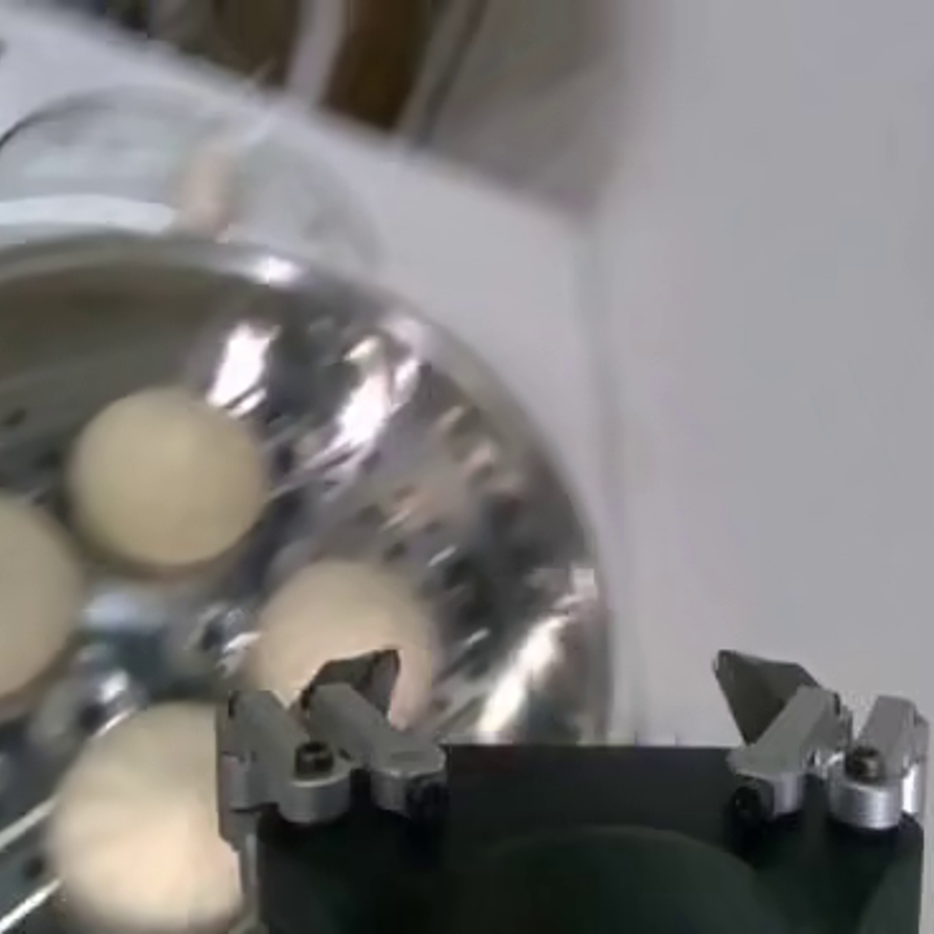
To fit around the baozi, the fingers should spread 2.9 in.
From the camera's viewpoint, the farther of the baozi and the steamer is the steamer.
